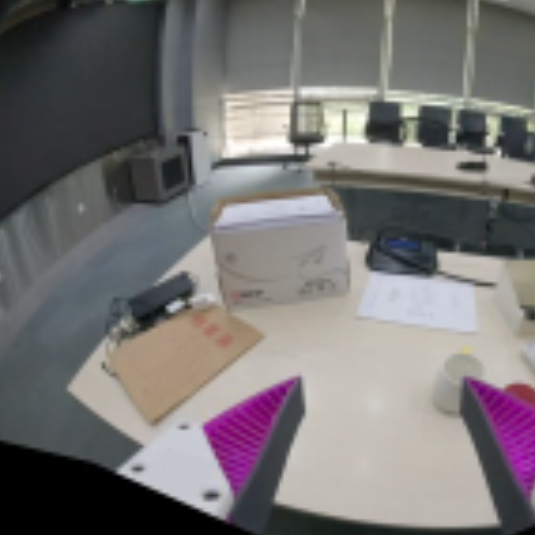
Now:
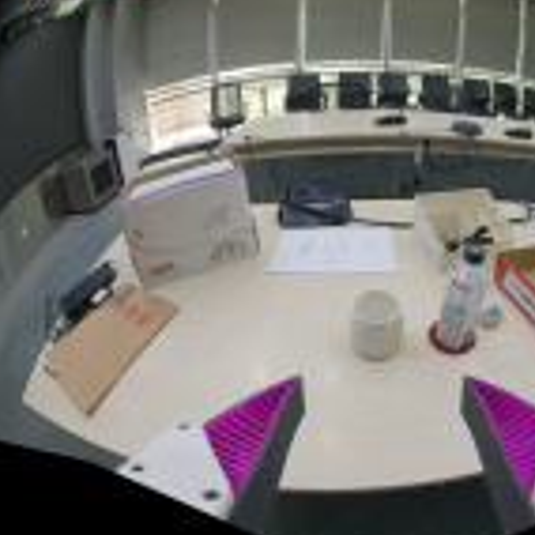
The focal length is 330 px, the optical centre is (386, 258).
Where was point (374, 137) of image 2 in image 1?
[456, 182]
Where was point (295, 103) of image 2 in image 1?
[374, 130]
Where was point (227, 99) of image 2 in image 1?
[307, 117]
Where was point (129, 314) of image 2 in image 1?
[209, 332]
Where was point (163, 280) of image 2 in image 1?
[248, 305]
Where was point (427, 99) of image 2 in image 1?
[505, 143]
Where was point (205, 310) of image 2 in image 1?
[291, 343]
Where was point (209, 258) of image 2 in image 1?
[298, 291]
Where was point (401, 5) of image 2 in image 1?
[484, 43]
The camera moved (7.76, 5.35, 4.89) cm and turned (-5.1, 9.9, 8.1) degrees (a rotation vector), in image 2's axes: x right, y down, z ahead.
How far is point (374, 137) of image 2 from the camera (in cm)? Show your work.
In image 1: (456, 182)
Lens distortion: too large to triangulate
Depth ≈ 187.9 cm
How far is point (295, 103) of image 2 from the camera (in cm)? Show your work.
In image 1: (374, 130)
Lens distortion: too large to triangulate
Depth ≈ 414.1 cm
